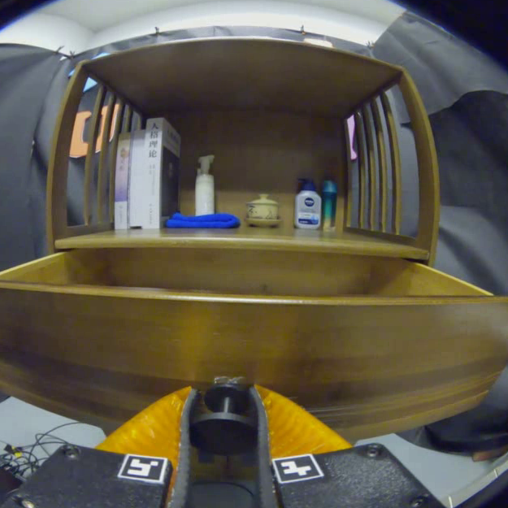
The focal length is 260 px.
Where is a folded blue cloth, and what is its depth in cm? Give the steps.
Location: (201, 221)
Edge pixels: (166, 221), (239, 220)
Span in pixels = √((239 − 166)² + (221 − 220)²) = 73 px
Real span ≈ 14.2 cm
Distance = focal length × real span / span in pixels = 260 × 14.2 / 73 = 50.6 cm
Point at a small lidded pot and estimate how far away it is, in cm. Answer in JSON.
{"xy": [262, 208], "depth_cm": 54.5}
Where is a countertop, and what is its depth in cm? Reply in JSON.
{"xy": [240, 240], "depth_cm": 29.9}
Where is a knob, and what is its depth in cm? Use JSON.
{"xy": [224, 423], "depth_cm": 9.8}
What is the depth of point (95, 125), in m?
0.35
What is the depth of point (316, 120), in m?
0.53
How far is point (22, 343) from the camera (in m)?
0.14
